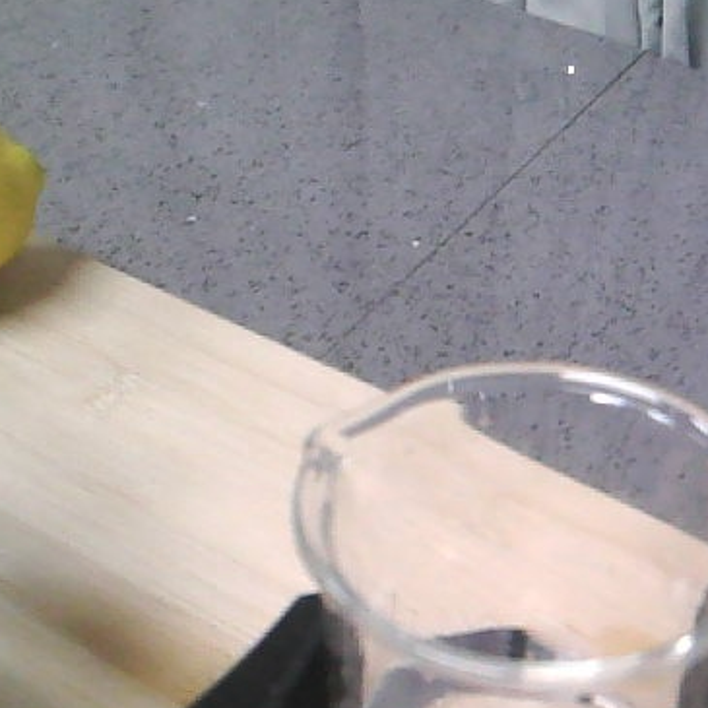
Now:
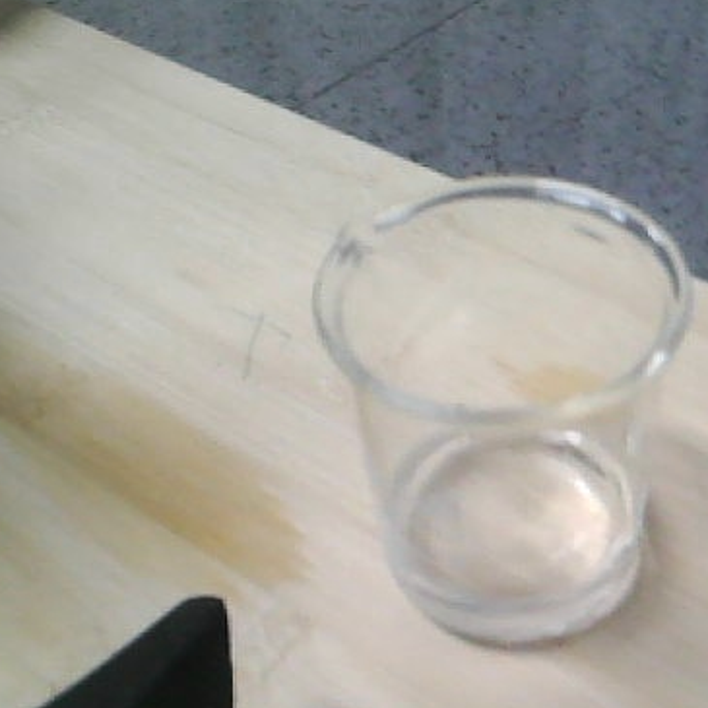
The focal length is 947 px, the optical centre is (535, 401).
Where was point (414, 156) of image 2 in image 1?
hidden
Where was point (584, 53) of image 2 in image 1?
[563, 283]
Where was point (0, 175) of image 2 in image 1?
[112, 457]
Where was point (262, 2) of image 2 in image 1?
[271, 229]
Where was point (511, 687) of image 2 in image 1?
out of view
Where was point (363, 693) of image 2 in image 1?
out of view
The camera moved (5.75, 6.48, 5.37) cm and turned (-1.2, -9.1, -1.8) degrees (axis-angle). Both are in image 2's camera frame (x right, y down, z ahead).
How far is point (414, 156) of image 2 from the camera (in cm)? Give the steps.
Same point in image 1: hidden, so can't triangulate
Estimated depth ≈ 28.3 cm
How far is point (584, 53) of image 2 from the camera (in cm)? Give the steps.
Same point in image 1: (563, 283)
Lens distortion: small
Without the rotation = (563, 283) rotated by (1.2, 9.1, 1.8) degrees = (720, 264)
Disparity in y = 264 − 53 = 211 px
Pixels from centre = 264 − 401 = -137 px
Depth = (focal length × move down − pixels from centre × move ahead) ÷ disparity = (947 × 6.48 − (-137) × 5.37) ÷ 211 = (6136.56 − (-735.69)) ÷ 211 = 6872.25 ÷ 211 = 32.6 cm
